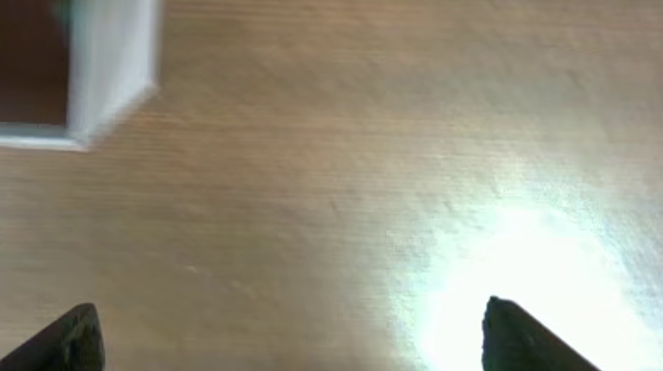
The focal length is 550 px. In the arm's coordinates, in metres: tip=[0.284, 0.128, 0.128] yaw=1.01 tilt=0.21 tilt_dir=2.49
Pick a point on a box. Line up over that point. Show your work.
Box: at (38, 87)
Where the gripper would land: (268, 144)
Error right in the image ≈ -0.092 m
Error up in the image ≈ 0.025 m
Image right, in the arm's axes = (cos(yaw), sin(yaw)) = (cos(1.01), sin(1.01)) = (0.532, 0.847)
Image up, in the arm's axes = (-sin(yaw), cos(yaw)) = (-0.847, 0.532)
Move = error right · image right + error up · image up = -0.092 · (0.532, 0.847) + 0.025 · (-0.847, 0.532) = (-0.070, -0.065) m
New position = tip + move = (0.284, 0.128) + (-0.070, -0.065) = (0.214, 0.063) m
Length of the move = √((-0.070)² + (-0.065)²) = 0.096 m
Lined up before the move (within 0.02 m)? 0.096 ≥ 0.02, so no
